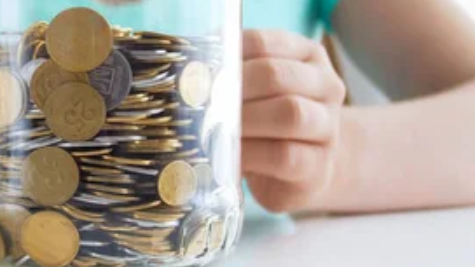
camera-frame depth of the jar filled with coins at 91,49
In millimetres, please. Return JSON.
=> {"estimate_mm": 579}
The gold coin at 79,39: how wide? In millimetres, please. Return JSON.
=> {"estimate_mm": 26}
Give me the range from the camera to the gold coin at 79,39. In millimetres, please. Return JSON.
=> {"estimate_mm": 579}
